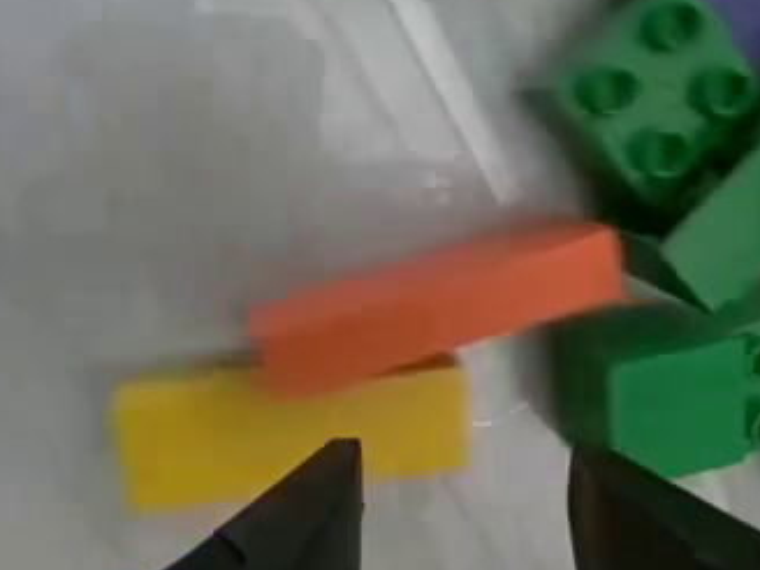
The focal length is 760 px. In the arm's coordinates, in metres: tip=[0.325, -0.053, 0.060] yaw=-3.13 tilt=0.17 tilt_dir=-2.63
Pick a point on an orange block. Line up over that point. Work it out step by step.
Orange block: pixel (434, 297)
Going straight down, the gripper lands at: (415, 370)
Offset right in the image ≈ 0.002 m
Offset up in the image ≈ 0.017 m
Image right, in the arm's axes = (cos(yaw), sin(yaw)) = (cos(-3.13), sin(-3.13)) = (-1.000, -0.012)
Image up, in the arm's axes = (-sin(yaw), cos(yaw)) = (0.012, -1.000)
Move = offset right × image right + offset up × image up = 0.002 × (-1.000, -0.012) + 0.017 × (0.012, -1.000) = (-0.002, -0.017) m
Goal = tip + move = (0.325, -0.053) + (-0.002, -0.017) = (0.323, -0.070) m
Distance to move = √((-0.002)² + (-0.017)²) = 0.017 m
Lined up to begin with (within 0.02 m)? 0.017 < 0.02, so yes
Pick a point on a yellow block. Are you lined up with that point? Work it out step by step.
Yellow block: pixel (288, 429)
Going straight down, the gripper lands at: (415, 370)
Offset right in the image ≈ -0.026 m
Offset up in the image ≈ -0.012 m
Image right, in the arm's axes = (cos(yaw), sin(yaw)) = (cos(-3.13), sin(-3.13)) = (-1.000, -0.012)
Image up, in the arm's axes = (-sin(yaw), cos(yaw)) = (0.012, -1.000)
Move = offset right × image right + offset up × image up = -0.026 × (-1.000, -0.012) + (-0.012) × (0.012, -1.000) = (0.026, 0.012) m
Goal = tip + move = (0.325, -0.053) + (0.026, 0.012) = (0.351, -0.041) m
Distance to move = √(0.026² + 0.012²) = 0.029 m
Lined up (within 0.02 m)? 0.029 ≥ 0.02, so no
